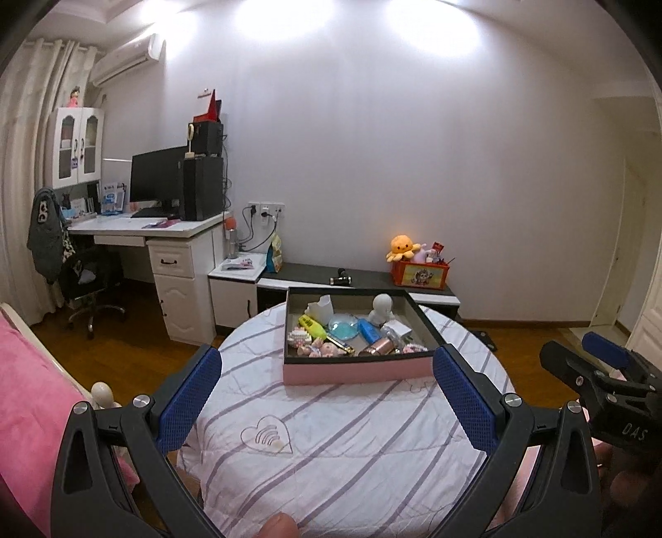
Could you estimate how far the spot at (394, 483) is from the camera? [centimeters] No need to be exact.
Somewhere near 21 centimeters.

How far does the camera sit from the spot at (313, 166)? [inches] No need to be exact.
Roughly 57 inches.

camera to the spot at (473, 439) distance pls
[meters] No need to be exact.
Estimated at 0.06 meters.

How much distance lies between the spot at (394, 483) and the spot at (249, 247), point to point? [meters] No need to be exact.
Straight line: 1.61 meters.

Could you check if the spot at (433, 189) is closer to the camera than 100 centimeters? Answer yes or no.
no

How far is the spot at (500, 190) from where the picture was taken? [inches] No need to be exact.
I'd estimate 55 inches.

